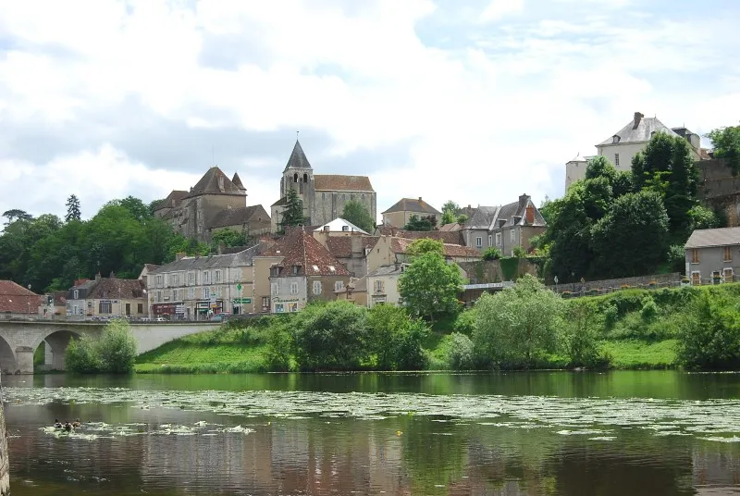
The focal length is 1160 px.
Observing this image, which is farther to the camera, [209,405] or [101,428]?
[209,405]

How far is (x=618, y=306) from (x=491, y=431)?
4107cm

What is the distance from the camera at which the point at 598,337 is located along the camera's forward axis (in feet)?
225

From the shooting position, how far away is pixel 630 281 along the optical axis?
77.1 m

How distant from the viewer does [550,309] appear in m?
64.0

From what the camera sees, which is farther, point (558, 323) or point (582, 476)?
point (558, 323)

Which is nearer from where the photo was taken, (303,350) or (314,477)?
(314,477)

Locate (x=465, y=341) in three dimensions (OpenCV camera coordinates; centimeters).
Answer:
(570, 559, 6912)

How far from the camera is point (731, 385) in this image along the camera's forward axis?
1827 inches

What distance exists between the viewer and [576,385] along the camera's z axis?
5053cm

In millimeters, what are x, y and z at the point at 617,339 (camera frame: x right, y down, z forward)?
(14539, 5354, 68188)

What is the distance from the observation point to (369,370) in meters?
73.9

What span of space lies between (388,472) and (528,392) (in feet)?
71.9

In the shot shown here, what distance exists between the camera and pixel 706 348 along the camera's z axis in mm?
57750

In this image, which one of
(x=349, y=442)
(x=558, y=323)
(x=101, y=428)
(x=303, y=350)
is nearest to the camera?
(x=349, y=442)

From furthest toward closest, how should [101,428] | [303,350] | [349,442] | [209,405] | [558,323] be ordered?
1. [303,350]
2. [558,323]
3. [209,405]
4. [101,428]
5. [349,442]

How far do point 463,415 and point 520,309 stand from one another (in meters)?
26.3

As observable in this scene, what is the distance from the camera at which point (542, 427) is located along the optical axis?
33594mm

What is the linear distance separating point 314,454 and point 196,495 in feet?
19.7

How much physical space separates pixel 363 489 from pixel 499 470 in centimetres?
353

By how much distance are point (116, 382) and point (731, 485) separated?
52.8 metres

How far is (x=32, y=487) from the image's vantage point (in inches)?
994

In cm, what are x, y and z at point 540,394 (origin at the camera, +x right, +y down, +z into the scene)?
(673, 578, 4575)
